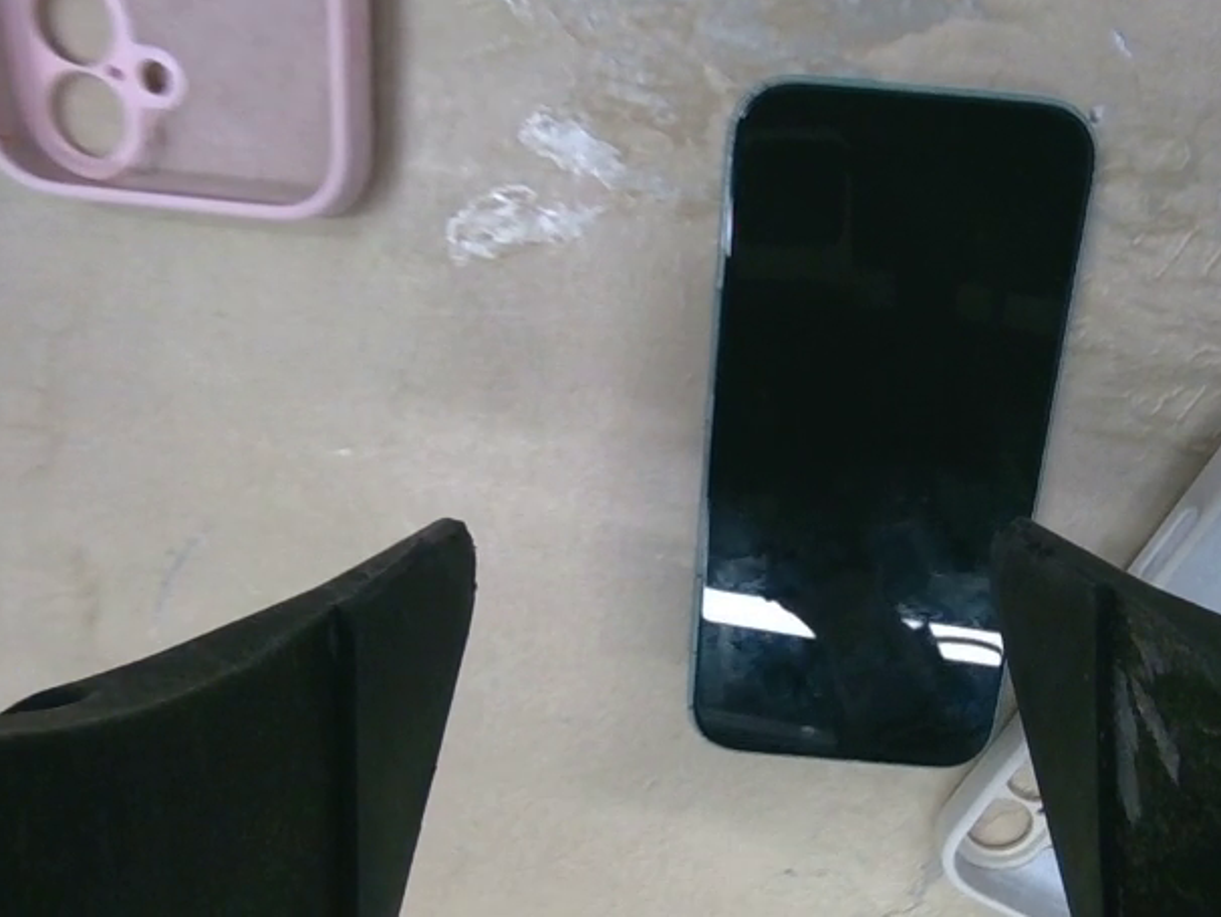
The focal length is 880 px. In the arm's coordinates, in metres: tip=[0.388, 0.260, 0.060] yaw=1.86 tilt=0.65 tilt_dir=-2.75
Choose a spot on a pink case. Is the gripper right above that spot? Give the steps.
Pink case: at (246, 19)
Spot straight below the gripper: (748, 472)
Offset right in the image ≈ -0.098 m
Offset up in the image ≈ 0.091 m
Image right, in the arm's axes = (cos(yaw), sin(yaw)) = (cos(1.86), sin(1.86)) = (-0.285, 0.958)
Image up, in the arm's axes = (-sin(yaw), cos(yaw)) = (-0.958, -0.285)
Move = offset right × image right + offset up × image up = -0.098 × (-0.285, 0.958) + 0.091 × (-0.958, -0.285) = (-0.059, -0.120) m
Target = tip + move = (0.388, 0.260) + (-0.059, -0.120) = (0.329, 0.140) m
Distance to move = √((-0.059)² + (-0.120)²) = 0.134 m
Lined up (within 0.02 m)? 0.134 ≥ 0.02, so no
